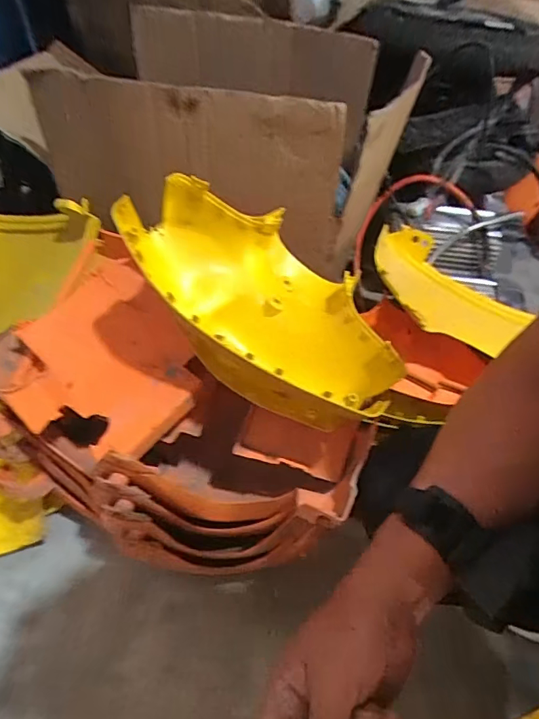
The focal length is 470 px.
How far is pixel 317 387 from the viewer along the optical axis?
1.639ft

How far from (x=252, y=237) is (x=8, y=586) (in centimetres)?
58.2

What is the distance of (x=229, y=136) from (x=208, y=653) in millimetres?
673

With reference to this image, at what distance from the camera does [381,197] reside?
84.1 cm

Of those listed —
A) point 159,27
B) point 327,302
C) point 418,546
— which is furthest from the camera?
point 159,27

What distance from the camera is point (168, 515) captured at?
0.514 m

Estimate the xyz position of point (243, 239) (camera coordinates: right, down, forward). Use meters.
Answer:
(-0.029, -0.133, 0.517)

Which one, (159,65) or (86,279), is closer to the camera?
(86,279)

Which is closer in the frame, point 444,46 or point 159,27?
point 159,27

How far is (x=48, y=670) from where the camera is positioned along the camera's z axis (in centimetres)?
60.0

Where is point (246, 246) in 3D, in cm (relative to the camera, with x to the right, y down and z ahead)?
(-2.6, -12.7, 52.6)

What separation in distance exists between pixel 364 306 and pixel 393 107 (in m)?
0.430

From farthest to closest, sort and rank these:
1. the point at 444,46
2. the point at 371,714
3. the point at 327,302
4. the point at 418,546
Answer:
the point at 444,46 → the point at 327,302 → the point at 418,546 → the point at 371,714

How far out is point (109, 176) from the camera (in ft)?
2.031

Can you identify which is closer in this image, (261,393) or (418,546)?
(418,546)

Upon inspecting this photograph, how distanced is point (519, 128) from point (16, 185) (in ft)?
3.441

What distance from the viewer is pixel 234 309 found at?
52.2 cm

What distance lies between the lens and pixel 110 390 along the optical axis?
544 mm

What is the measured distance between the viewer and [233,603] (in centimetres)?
65.4

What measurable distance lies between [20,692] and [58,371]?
0.407 metres

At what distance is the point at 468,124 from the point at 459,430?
73.3 centimetres

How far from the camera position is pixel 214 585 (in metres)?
0.664

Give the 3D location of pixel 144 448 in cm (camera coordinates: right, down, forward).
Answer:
(-13.6, 9.7, 50.6)
